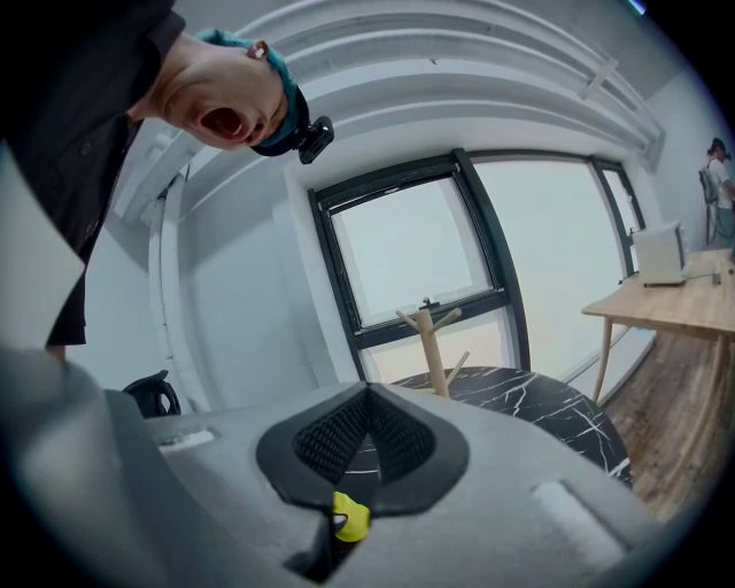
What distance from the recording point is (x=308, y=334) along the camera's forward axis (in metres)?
0.628

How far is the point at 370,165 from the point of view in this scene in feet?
2.764

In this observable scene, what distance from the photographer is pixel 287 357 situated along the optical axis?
65.2 centimetres

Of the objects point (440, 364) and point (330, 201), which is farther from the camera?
point (330, 201)

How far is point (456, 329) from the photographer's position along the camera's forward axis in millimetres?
908

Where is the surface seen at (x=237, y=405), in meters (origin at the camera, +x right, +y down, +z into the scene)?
(-0.725, 0.604, 0.710)

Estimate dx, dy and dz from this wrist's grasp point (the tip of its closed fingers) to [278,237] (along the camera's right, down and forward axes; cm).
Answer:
(-36.7, -29.1, 53.4)

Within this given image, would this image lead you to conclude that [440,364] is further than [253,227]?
No

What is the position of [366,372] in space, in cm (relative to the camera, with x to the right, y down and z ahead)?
(-1.8, 42.7, 90.8)

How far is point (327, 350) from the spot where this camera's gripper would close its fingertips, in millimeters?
559

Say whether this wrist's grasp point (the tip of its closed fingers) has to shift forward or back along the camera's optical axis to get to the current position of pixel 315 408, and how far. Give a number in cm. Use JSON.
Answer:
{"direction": "back", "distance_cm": 3.4}

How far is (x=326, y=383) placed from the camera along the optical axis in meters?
0.623

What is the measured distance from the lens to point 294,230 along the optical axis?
0.633 m

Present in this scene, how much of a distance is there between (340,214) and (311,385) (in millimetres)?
918

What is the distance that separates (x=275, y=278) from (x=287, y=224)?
0.227 meters

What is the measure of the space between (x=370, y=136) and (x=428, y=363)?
2.993ft

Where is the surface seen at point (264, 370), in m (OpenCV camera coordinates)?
(-0.472, 0.337, 0.671)

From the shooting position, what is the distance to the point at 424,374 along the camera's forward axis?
0.687 meters

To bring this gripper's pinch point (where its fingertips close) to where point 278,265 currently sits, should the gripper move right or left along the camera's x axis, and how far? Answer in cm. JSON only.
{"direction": "left", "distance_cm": 36.7}

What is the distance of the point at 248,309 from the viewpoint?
26.72 inches

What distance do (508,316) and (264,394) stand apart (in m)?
1.338

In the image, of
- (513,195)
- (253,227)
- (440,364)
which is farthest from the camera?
(513,195)

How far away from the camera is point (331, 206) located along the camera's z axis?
903mm

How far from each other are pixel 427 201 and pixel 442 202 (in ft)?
0.299

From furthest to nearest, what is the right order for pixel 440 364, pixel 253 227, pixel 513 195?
1. pixel 513 195
2. pixel 253 227
3. pixel 440 364

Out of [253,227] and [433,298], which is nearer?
[253,227]

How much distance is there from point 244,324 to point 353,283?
0.598 m
